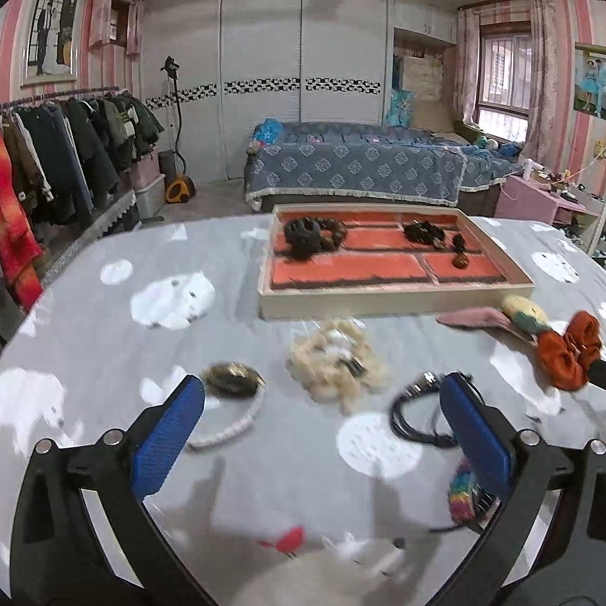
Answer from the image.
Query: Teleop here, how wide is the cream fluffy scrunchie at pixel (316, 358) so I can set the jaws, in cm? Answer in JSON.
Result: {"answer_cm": 6.4}
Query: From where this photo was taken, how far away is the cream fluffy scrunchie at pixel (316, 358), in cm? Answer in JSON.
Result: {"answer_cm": 22.9}
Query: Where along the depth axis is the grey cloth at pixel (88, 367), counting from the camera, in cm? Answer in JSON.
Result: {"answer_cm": 22.2}
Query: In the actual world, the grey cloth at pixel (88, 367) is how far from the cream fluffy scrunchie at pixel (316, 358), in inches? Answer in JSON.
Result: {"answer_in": 9.4}
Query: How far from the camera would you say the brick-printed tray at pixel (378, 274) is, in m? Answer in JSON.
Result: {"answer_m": 0.357}
